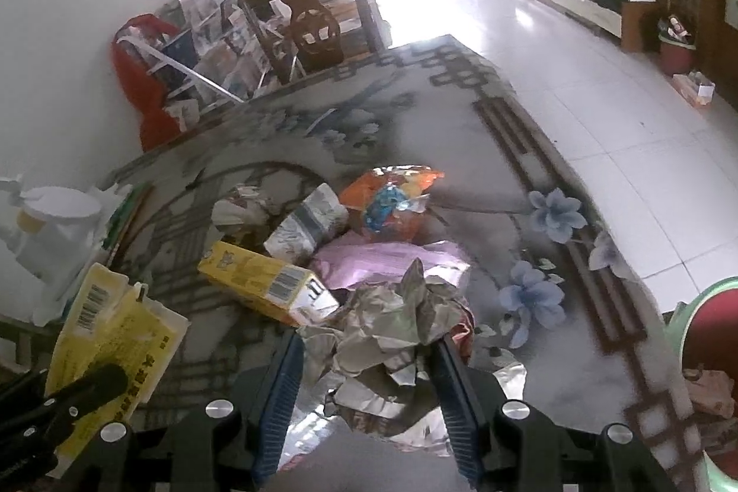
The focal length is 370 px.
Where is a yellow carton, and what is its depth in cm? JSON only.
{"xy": [264, 282], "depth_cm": 28.4}
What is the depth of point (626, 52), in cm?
166.8
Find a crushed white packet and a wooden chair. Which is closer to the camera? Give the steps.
Crushed white packet: pixel (306, 226), depth ~ 32.4 cm
Wooden chair: pixel (318, 18), depth ~ 100.5 cm
Depths: 32.4 < 100.5
Closer: crushed white packet
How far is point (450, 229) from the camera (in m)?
0.335
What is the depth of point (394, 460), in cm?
22.9
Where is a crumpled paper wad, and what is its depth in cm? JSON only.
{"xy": [395, 326], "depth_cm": 11.4}
